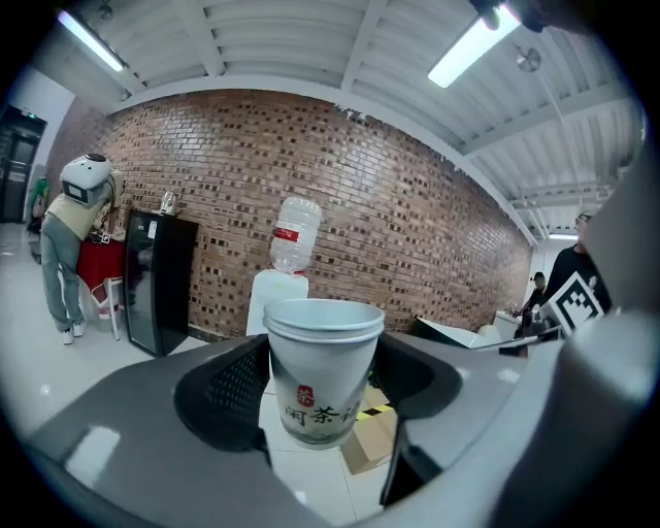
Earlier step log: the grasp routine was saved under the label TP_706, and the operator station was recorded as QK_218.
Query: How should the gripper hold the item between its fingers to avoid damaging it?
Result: With a light, even grip, kept upright
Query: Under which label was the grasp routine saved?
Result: The grasp routine was saved under the label TP_706.
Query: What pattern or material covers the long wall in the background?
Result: Multi-toned brown brickwork
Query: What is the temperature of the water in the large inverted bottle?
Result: The temperature of the water cannot be determined from the photo.
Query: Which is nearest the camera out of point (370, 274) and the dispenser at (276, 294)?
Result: The dispenser at (276, 294)
